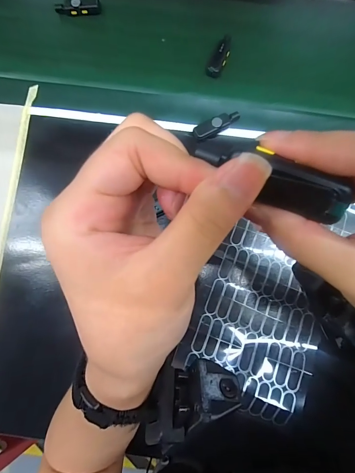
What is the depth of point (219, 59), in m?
0.344
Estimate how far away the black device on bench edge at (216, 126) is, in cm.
32.4
